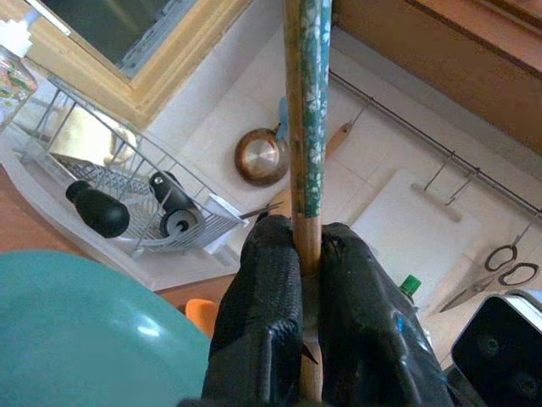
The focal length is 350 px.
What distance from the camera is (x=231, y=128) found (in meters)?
0.864

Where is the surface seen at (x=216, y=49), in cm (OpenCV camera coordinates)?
(-12.8, -34.0, 74.2)

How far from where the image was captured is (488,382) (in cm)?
14.1

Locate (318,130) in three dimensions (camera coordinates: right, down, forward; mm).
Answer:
(8, -14, 65)

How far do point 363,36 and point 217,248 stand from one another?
62.6cm

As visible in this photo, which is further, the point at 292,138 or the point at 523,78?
the point at 523,78

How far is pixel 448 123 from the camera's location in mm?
820

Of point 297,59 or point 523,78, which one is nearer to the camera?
point 297,59

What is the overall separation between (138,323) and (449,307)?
2.413ft

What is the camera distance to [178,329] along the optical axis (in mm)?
299

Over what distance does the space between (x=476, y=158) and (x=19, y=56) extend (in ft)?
2.858

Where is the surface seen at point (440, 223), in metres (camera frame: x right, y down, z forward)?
(0.389, 0.044, 0.795)

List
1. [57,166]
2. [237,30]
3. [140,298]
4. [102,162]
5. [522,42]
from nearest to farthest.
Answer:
[140,298] → [57,166] → [102,162] → [522,42] → [237,30]

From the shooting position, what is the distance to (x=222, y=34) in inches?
28.91

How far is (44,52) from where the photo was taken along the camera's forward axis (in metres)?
0.459

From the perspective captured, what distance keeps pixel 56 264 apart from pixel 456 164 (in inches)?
32.66

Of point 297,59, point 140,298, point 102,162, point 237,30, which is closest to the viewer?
point 297,59

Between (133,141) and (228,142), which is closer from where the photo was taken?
(133,141)

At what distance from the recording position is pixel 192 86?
75.6cm

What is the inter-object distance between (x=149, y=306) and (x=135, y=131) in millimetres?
510

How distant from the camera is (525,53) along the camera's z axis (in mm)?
583

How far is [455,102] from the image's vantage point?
0.822 metres

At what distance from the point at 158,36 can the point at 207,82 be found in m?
0.146
